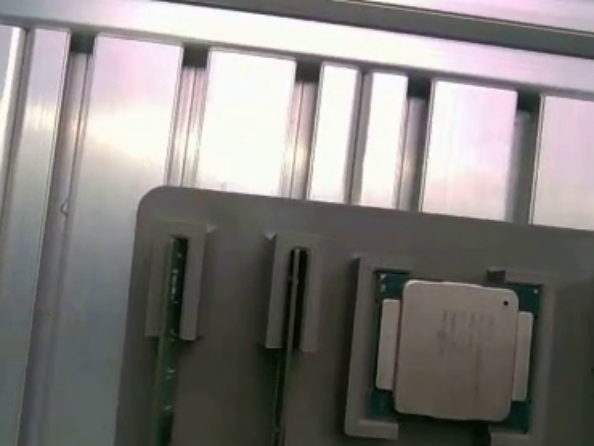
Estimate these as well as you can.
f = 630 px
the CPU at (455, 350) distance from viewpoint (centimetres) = 20.3
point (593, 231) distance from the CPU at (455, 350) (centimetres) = 7.0
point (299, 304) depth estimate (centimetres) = 19.1
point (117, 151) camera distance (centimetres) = 21.6
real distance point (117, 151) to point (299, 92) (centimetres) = 6.7
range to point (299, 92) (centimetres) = 23.2
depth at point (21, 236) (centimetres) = 20.7
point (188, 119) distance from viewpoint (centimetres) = 22.4
